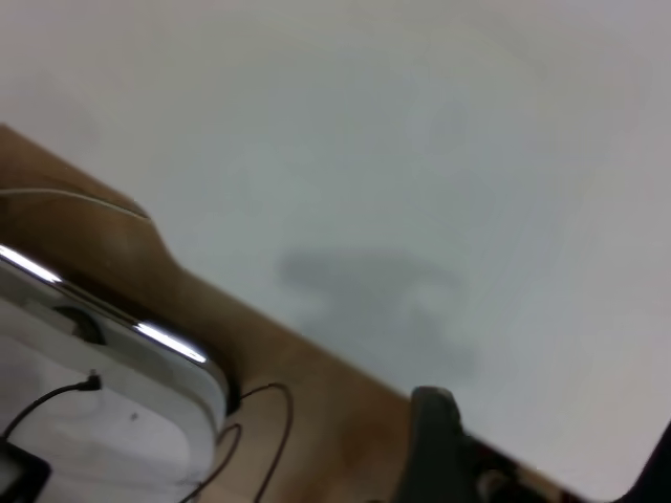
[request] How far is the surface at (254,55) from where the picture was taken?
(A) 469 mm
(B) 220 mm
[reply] A
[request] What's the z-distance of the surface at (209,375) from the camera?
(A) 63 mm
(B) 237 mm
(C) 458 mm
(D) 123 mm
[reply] C
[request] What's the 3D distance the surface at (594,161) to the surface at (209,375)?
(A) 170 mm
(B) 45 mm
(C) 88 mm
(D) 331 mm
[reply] D
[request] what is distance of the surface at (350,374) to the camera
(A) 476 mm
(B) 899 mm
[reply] A
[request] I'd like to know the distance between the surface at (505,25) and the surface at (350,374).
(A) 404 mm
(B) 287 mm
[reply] B
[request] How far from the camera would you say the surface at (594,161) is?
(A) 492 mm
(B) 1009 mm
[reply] A
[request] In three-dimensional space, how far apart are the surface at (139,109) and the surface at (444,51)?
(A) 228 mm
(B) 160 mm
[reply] A
